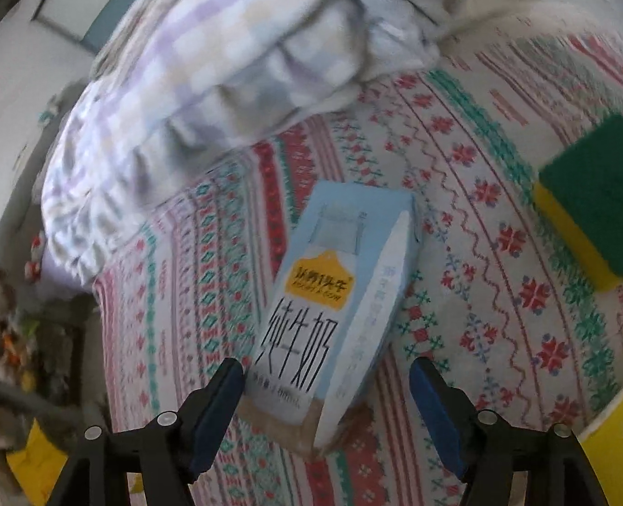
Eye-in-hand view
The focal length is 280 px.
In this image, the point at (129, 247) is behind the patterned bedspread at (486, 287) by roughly 18.3 cm.
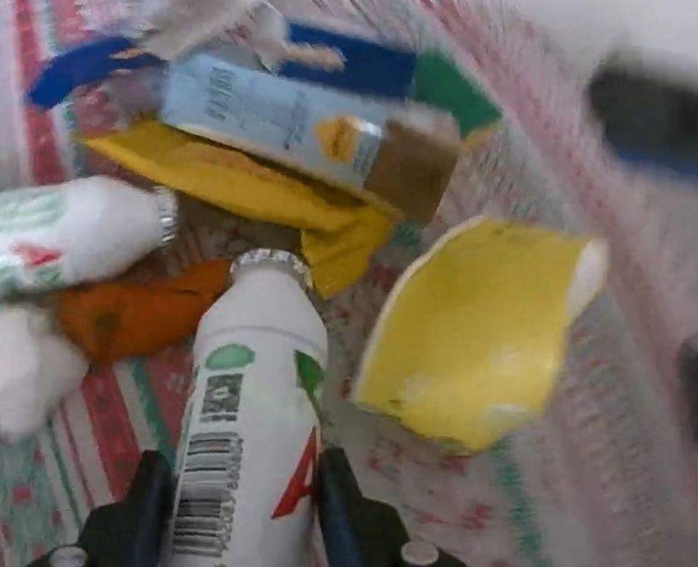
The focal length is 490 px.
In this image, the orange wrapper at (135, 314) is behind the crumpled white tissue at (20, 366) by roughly 2.6 cm.
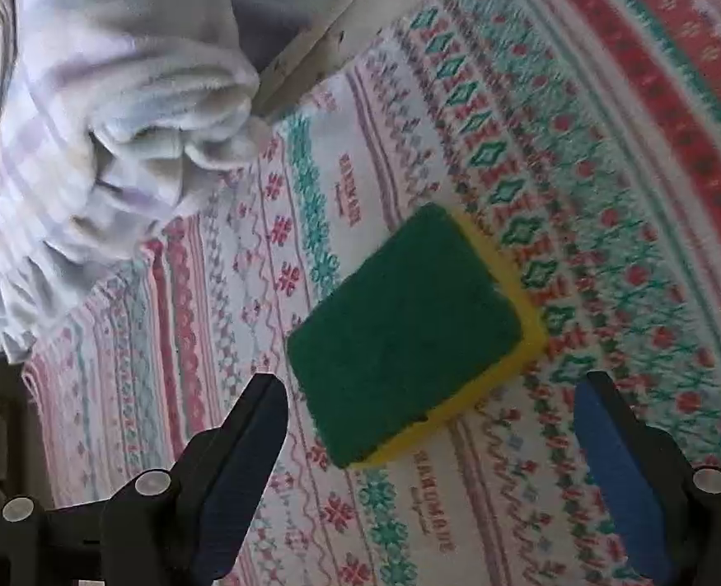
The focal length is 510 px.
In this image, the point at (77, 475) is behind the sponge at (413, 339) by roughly 24.2 cm.
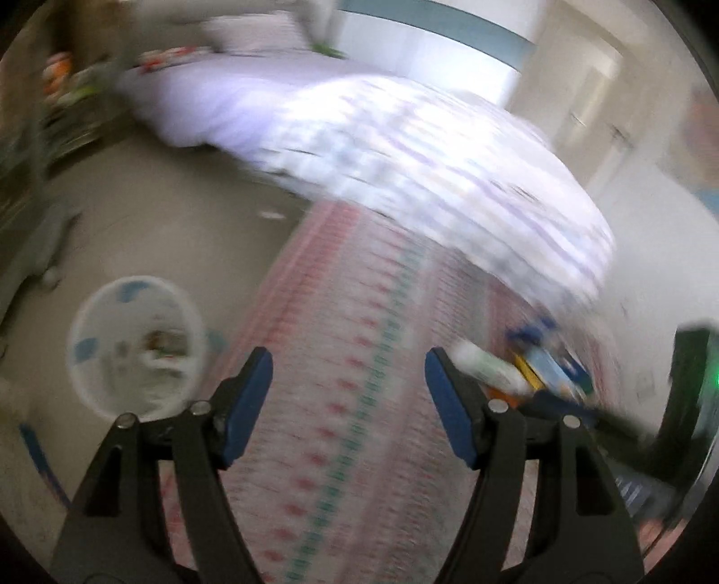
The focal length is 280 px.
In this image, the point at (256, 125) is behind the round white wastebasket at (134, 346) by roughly 22.5 cm.
